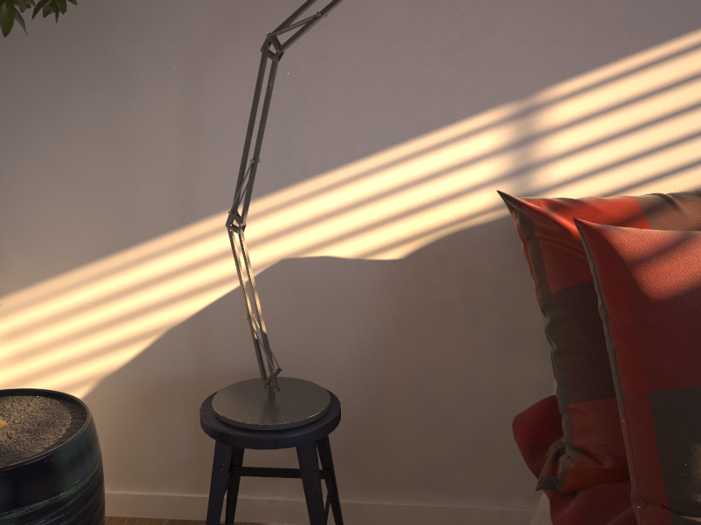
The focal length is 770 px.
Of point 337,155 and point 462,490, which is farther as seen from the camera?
point 462,490

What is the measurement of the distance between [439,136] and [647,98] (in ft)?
1.62

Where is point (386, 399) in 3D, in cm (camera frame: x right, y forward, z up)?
(10, 209, -37)

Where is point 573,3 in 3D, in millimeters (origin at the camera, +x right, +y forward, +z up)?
(520, 1839, 605)

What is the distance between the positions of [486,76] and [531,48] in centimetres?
12

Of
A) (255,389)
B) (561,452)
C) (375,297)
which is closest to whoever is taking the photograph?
(561,452)

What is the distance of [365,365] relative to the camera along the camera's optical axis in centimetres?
208

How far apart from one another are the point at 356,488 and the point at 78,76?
1.33 m

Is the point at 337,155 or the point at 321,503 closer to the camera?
the point at 321,503

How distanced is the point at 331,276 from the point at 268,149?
14.5 inches

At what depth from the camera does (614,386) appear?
5.08 ft

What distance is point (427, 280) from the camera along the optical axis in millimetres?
2011

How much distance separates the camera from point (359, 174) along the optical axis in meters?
1.96

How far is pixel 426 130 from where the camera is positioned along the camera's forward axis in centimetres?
192

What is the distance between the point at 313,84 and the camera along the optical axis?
6.27 feet

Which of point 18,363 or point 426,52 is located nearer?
point 426,52

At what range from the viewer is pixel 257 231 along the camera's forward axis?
2004mm

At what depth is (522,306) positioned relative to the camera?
6.61 feet

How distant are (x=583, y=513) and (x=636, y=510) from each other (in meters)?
0.19

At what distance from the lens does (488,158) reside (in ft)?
6.34

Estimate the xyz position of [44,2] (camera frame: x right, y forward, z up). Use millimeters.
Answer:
(-566, 1419, 483)

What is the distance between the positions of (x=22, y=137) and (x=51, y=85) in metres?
0.16

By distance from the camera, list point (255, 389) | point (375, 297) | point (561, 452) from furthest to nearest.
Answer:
point (375, 297), point (255, 389), point (561, 452)
